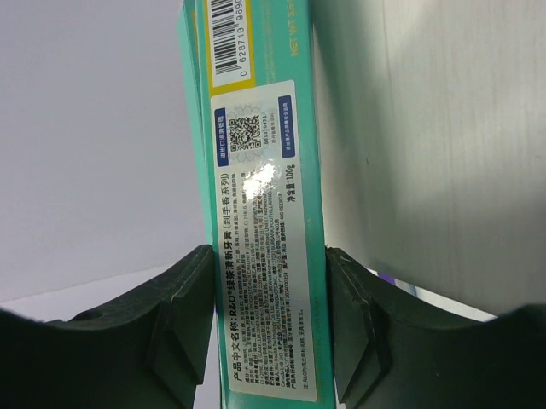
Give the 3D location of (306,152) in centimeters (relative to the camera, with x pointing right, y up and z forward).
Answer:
(1.2, 1.8, 11.8)

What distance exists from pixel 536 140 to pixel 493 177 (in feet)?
0.046

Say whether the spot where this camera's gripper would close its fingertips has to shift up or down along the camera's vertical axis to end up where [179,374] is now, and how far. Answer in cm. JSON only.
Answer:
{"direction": "down", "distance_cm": 2.9}

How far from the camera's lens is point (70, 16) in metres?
0.300

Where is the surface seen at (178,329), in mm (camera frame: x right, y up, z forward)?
(-25, -35, 92)

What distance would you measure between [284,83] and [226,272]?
0.073 meters

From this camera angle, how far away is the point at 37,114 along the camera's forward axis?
1.232 ft

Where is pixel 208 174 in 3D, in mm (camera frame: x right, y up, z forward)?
(-24, 11, 130)

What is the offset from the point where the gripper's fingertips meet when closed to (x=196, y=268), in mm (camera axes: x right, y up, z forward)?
(-22, -3, -37)

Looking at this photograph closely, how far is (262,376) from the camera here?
123 mm

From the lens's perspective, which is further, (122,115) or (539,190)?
(122,115)

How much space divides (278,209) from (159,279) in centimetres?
4.7

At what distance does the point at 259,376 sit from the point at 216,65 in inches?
4.64

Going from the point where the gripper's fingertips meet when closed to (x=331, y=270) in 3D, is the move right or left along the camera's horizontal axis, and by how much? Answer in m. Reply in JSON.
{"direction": "right", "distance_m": 0.025}

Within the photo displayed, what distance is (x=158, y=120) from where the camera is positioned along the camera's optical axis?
438 mm

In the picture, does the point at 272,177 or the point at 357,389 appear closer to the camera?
the point at 357,389

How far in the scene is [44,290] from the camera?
0.797 metres

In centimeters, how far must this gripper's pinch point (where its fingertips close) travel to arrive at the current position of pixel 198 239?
71.4

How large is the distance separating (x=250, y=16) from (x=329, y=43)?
4.7cm

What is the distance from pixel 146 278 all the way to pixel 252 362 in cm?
84.4

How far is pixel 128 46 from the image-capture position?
13.48 inches

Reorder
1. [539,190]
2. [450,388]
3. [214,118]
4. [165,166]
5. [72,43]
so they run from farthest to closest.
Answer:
[165,166] > [72,43] > [214,118] > [539,190] > [450,388]

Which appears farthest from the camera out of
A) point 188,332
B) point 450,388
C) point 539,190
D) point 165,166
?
point 165,166

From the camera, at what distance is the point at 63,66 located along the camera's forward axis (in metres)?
0.337

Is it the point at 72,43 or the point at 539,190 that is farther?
the point at 72,43

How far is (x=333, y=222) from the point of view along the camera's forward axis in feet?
0.577

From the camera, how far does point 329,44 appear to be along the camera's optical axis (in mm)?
154
